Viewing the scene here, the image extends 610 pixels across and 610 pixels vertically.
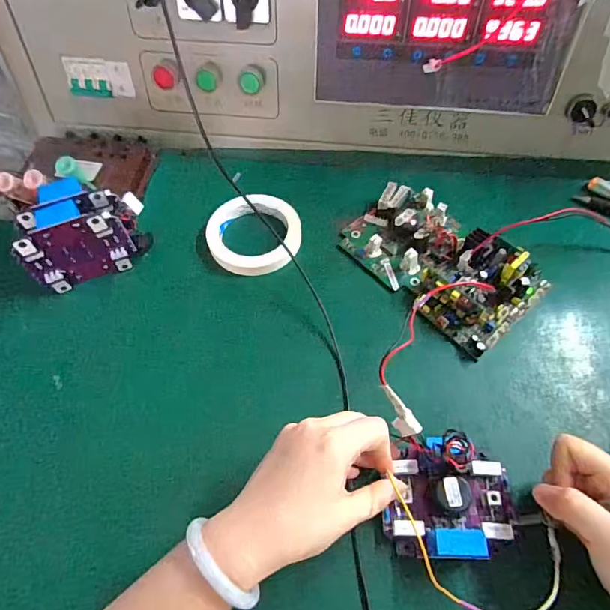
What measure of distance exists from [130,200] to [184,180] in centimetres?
12.2

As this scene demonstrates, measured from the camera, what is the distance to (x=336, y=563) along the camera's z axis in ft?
1.120

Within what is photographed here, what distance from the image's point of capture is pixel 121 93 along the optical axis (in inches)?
21.45

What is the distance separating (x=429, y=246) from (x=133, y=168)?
0.363 m

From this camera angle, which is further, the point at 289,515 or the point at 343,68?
the point at 343,68

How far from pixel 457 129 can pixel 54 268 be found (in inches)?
18.29

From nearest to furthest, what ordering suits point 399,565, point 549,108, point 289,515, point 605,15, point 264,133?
point 289,515
point 399,565
point 605,15
point 549,108
point 264,133

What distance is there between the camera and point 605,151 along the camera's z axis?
50.0 cm

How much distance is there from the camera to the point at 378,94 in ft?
1.657

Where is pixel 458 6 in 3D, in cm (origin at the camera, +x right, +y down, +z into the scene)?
(15.0, -29.3, 43.8)

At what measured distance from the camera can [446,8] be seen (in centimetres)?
44.1

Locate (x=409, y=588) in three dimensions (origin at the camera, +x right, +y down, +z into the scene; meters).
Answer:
(0.078, 0.211, 0.332)

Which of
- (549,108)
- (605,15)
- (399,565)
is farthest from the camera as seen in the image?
(549,108)

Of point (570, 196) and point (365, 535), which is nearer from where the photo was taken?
point (365, 535)

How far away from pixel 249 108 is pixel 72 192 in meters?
0.223

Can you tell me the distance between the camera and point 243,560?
0.263 metres

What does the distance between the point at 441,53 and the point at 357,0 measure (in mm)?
102

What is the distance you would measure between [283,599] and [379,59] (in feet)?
1.693

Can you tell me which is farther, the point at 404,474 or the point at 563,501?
the point at 404,474

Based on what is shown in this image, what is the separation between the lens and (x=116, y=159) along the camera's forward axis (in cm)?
54.9

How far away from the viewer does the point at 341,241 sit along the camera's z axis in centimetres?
49.5

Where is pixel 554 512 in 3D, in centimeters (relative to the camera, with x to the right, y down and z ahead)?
(16.9, 14.1, 30.2)

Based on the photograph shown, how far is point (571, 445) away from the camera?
315mm
